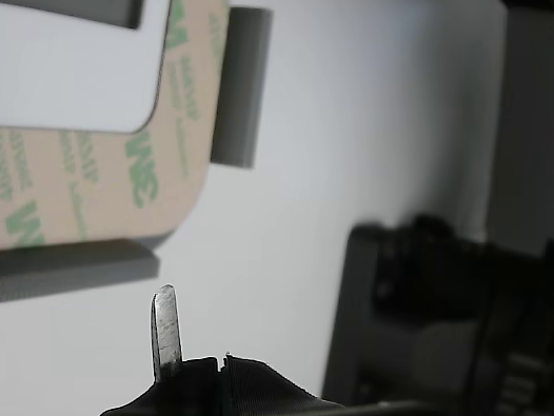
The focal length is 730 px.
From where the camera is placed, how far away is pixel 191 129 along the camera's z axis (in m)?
0.238

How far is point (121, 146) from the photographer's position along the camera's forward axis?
21.0 centimetres

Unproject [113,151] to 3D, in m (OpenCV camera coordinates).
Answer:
(-0.048, -0.017, 0.207)

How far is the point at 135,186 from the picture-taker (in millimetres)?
219

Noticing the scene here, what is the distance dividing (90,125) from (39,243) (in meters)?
0.036

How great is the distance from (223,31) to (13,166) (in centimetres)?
10.0

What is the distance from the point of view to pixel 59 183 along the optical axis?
19.0 cm

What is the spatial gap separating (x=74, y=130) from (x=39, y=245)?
0.033 m

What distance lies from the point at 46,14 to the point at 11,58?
1.7 centimetres

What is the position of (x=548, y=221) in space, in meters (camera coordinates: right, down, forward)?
(0.309, 0.013, 0.779)

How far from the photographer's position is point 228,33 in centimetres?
24.7

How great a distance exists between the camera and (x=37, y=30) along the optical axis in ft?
0.567

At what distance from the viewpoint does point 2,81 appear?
0.544 feet

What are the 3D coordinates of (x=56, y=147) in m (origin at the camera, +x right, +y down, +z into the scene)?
(-0.059, -0.017, 0.186)

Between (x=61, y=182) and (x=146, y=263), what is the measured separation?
0.126ft

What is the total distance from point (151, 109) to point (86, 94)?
0.030m

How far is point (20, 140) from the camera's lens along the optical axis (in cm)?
17.4

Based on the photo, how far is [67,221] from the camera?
19.5 cm
